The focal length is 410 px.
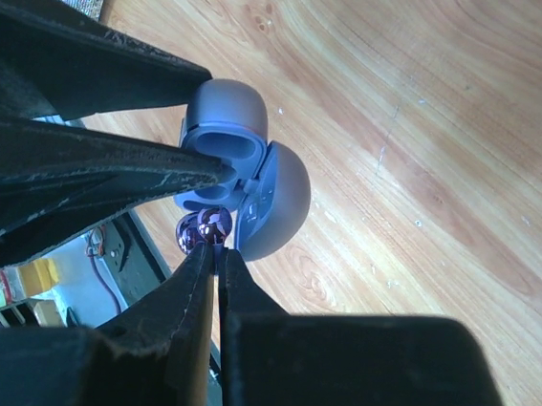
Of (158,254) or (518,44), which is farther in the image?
(158,254)

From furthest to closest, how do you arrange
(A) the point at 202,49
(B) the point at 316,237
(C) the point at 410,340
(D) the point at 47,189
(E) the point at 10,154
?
(A) the point at 202,49 → (B) the point at 316,237 → (D) the point at 47,189 → (E) the point at 10,154 → (C) the point at 410,340

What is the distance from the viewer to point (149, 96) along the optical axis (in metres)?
0.137

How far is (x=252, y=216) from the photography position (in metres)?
0.130

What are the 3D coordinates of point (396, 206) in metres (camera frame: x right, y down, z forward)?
(0.061, 0.002, 0.210)

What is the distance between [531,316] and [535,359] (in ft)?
0.064

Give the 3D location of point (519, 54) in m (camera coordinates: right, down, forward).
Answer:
(0.090, -0.054, 0.157)

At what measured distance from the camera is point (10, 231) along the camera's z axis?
0.119 m

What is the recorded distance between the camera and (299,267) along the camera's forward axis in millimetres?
273

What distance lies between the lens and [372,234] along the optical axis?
0.737 ft

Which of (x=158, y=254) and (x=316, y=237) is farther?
(x=158, y=254)

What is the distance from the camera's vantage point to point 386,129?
0.667 feet

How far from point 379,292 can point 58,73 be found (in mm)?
189

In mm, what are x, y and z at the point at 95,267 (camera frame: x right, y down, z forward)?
(-264, 96, 593)

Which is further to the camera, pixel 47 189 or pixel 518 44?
pixel 518 44

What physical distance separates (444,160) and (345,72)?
0.216ft

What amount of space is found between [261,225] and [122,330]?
0.060 metres

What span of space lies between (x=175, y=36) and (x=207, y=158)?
0.226 m

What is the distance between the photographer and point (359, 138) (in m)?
0.215

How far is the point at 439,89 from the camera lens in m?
0.180

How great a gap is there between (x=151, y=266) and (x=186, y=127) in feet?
1.203

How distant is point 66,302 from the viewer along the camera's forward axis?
837mm

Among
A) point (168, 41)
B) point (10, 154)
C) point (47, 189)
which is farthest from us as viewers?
point (168, 41)
